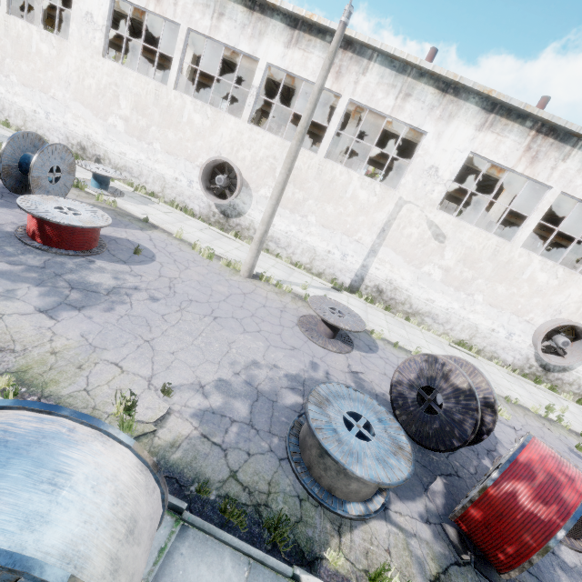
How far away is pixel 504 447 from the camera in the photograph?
26.7 feet

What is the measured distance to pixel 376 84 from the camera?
1251 centimetres

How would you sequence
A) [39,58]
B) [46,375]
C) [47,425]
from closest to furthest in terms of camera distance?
[47,425], [46,375], [39,58]

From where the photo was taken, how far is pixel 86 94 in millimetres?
15242

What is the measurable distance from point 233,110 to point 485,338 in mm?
31514

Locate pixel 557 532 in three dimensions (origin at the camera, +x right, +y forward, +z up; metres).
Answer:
(3.53, 3.85, -3.19)

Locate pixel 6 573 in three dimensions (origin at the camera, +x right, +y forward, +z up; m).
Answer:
(-1.44, 1.47, -1.43)

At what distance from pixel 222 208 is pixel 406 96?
9940mm

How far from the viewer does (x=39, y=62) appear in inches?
601

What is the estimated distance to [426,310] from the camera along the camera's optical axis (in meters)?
14.8

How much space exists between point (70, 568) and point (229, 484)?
2953mm

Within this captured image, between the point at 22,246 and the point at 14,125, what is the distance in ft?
50.9

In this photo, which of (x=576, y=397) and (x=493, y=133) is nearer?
(x=493, y=133)

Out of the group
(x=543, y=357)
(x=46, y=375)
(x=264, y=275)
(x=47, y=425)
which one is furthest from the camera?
(x=543, y=357)

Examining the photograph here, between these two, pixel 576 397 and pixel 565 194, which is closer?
pixel 565 194

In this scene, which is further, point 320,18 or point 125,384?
point 320,18

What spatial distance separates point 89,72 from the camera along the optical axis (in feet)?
48.8

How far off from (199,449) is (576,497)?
5396 mm

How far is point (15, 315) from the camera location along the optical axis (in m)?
5.35

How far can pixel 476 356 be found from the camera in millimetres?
14656

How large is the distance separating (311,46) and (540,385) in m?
19.4

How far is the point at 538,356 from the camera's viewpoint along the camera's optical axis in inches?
565

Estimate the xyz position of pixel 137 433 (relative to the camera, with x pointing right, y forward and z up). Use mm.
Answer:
(-2219, 4215, -2061)
